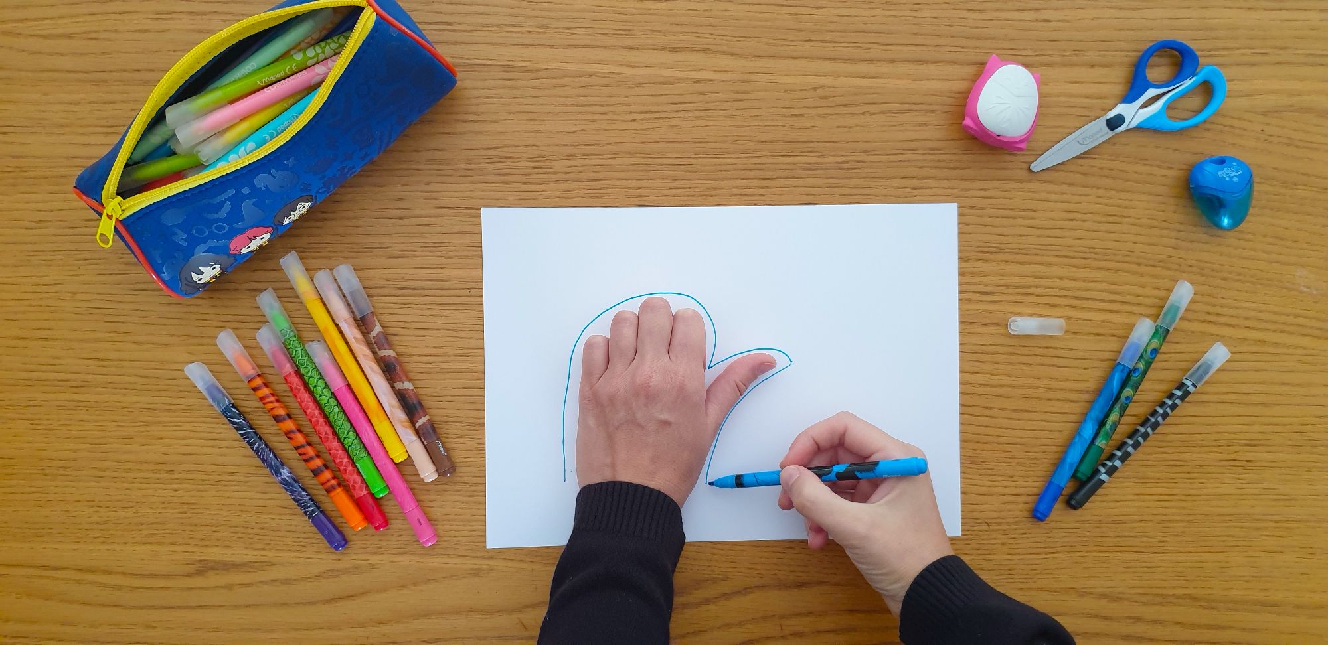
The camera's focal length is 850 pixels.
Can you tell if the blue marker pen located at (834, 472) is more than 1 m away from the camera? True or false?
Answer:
False
